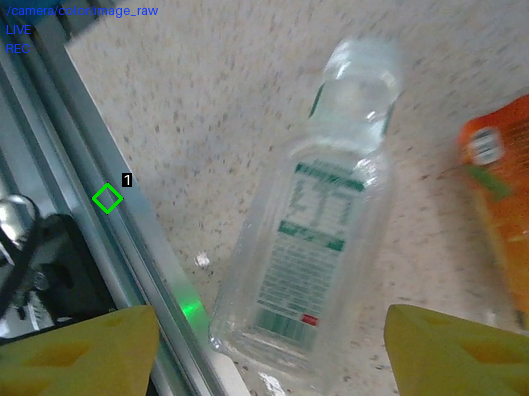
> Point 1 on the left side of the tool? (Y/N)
Y
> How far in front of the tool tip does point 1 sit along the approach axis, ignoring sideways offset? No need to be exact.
14 centimetres
